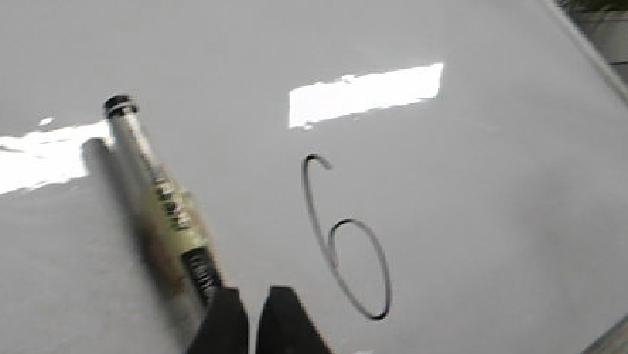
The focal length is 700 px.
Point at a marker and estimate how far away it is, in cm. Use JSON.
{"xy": [174, 227], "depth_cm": 28.6}
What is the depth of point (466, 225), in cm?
41.2
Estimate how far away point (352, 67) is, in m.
0.45
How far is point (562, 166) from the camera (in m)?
0.50
